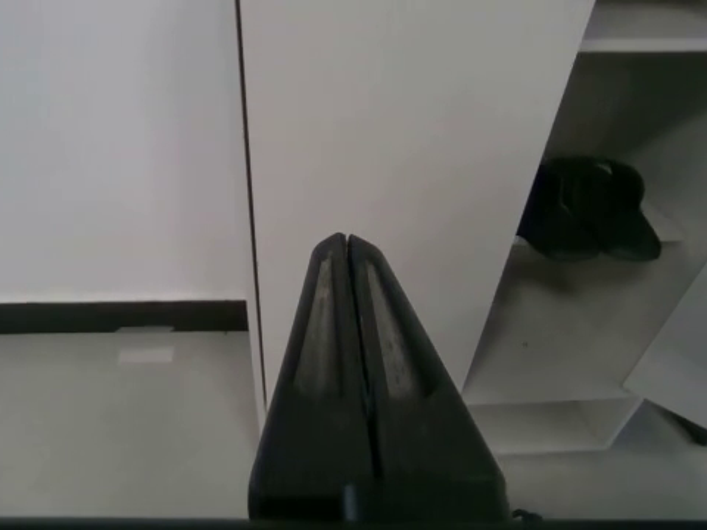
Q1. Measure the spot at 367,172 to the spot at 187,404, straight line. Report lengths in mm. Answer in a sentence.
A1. The 3D distance between the spot at 367,172 and the spot at 187,404 comes to 512mm.

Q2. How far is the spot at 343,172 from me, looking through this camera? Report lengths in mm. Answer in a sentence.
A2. From where the picture was taken, the spot at 343,172 is about 366mm away.

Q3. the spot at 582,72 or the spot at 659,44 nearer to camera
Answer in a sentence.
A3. Checking the spot at 582,72 against the spot at 659,44, the one with less depth is the spot at 659,44.

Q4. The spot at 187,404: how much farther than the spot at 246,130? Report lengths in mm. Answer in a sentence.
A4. Compared with the spot at 246,130, the spot at 187,404 is farther from the lens by 374mm.

